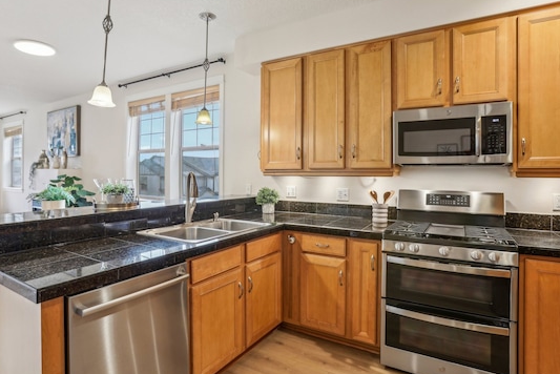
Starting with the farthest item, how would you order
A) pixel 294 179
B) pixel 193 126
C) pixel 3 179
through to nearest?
1. pixel 3 179
2. pixel 193 126
3. pixel 294 179

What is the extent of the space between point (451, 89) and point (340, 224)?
1.28 metres

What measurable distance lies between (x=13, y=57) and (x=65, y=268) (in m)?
3.68

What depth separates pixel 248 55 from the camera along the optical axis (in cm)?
302

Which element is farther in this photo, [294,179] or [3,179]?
[3,179]

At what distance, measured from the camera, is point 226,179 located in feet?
12.1

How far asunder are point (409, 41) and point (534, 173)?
1.27m

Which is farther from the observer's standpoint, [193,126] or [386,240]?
[193,126]

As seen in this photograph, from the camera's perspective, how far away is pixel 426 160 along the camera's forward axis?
2.34 metres

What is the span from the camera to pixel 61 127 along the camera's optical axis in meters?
5.58

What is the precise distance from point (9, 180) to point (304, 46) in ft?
25.5

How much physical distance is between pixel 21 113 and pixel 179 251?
7.19 meters

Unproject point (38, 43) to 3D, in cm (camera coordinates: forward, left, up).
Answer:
(319, 252, 150)

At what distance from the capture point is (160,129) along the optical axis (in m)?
4.33

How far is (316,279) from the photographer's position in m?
2.48

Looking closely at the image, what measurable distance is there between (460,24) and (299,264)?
2.14 m

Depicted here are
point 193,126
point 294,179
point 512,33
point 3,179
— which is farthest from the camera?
point 3,179

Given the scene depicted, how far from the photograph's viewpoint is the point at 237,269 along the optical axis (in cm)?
214

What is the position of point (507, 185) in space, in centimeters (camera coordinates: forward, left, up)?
(234, -169, 1)

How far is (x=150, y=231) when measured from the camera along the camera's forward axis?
2.17m

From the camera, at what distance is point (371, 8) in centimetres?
248

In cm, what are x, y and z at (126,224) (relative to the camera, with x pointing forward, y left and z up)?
(210, 103, -25)
